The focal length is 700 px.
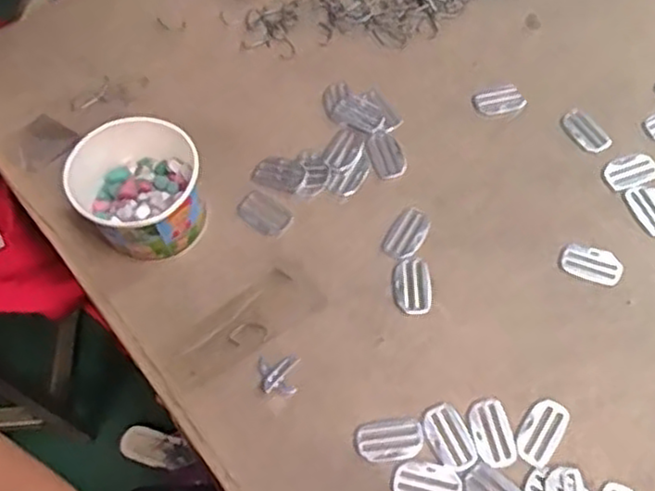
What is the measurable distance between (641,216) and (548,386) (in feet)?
0.55

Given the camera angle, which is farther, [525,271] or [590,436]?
[525,271]

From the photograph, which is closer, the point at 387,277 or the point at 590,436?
the point at 590,436

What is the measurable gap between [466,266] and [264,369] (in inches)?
6.89

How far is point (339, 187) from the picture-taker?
22.65 inches

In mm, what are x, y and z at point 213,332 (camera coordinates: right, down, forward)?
(-85, 65, 529)

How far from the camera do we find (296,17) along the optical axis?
67.0 cm

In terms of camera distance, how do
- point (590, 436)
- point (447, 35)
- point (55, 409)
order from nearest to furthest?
point (590, 436)
point (447, 35)
point (55, 409)

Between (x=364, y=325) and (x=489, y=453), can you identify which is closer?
(x=489, y=453)

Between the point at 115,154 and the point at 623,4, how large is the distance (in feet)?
1.62

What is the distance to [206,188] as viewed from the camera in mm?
584

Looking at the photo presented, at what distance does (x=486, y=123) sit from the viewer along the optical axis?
603 mm

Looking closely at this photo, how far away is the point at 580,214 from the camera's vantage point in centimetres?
55.6

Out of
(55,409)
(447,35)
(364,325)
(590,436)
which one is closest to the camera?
(590,436)

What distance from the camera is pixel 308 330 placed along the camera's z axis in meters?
0.52

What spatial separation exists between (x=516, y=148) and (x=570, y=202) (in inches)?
2.64

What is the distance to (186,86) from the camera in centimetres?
64.2

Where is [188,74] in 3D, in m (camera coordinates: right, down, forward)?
(-0.128, -0.158, 0.651)

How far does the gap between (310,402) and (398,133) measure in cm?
24.3

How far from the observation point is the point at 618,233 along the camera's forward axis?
21.54 inches

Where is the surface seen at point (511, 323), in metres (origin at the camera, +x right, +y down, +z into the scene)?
(0.139, 0.059, 0.519)

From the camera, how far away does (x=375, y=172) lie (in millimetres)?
582

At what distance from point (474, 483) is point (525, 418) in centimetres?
5.9
